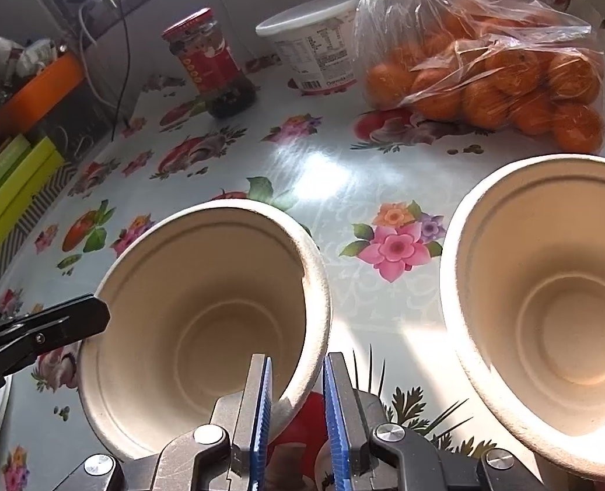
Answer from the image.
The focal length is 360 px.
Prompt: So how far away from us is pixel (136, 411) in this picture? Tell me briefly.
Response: The image puts pixel (136, 411) at a depth of 147mm.

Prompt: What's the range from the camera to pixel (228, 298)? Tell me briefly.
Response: In camera coordinates, pixel (228, 298) has a depth of 193mm.

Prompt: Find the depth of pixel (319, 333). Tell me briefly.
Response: The camera is separated from pixel (319, 333) by 122mm.

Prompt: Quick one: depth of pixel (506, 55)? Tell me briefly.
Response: The distance between the lens and pixel (506, 55) is 183mm.

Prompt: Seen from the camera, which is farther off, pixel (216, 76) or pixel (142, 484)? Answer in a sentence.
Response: Depth comparison of pixel (216, 76) and pixel (142, 484): the farther is pixel (216, 76).

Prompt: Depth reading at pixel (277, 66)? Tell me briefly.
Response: Along the camera's viewing axis, pixel (277, 66) is 494mm out.

